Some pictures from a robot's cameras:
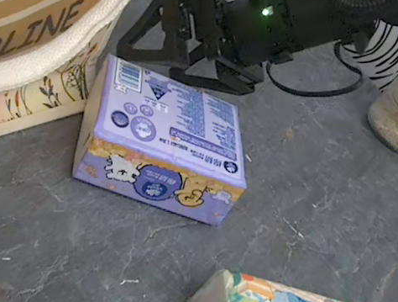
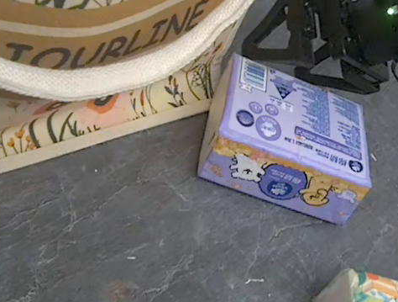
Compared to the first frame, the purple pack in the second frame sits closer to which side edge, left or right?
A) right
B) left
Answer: A
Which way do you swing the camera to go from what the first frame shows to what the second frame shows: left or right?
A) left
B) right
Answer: A
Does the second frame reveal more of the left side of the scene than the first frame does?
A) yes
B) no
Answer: A
